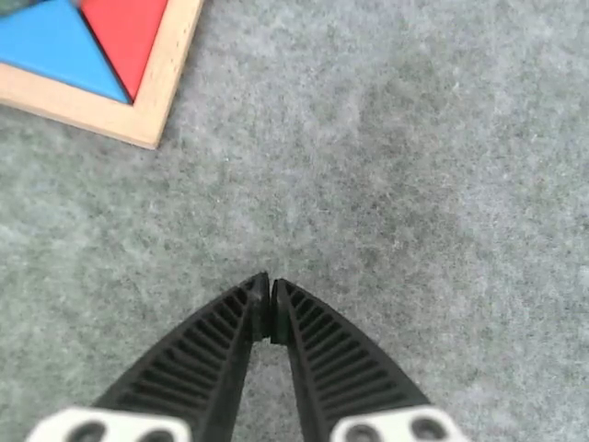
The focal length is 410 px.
What's the range from the camera to the surface at (488, 321), in inches? Roughly is fine.
6 inches
what is the distance from camera to the surface at (479, 39) minus the distance to the surface at (10, 421)
In inches, please. Roughly is fine.
2 inches
how far away is the surface at (57, 27) from the camera in this shot
In inches, please. Roughly is fine.
5 inches
